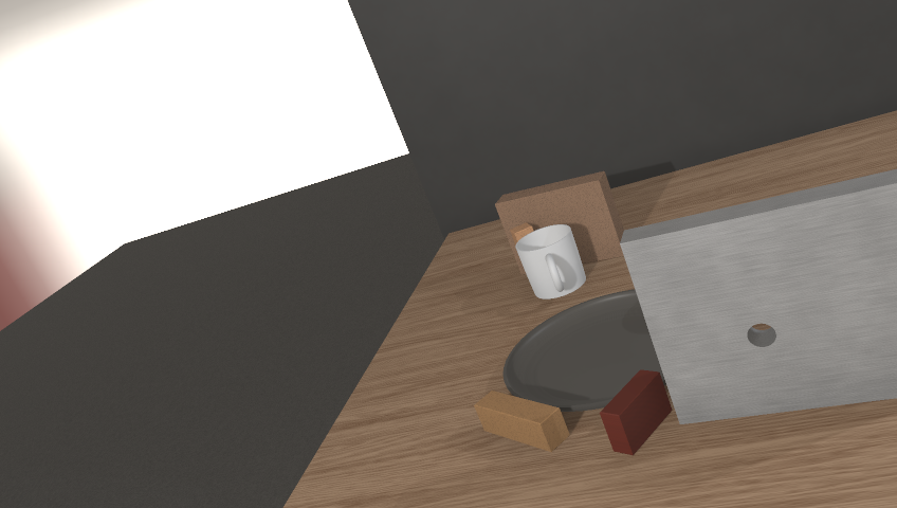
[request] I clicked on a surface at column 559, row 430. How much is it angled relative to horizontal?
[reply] Around 90 deg.
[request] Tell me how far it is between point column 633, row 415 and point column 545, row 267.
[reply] Around 35.7 centimetres.
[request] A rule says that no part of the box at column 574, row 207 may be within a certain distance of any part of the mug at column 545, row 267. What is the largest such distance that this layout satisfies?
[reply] Around 1.8 centimetres.
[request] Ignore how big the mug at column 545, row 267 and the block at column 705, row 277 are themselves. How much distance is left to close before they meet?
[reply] Around 29.2 centimetres.
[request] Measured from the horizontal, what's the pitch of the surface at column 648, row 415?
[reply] Around 90 deg.
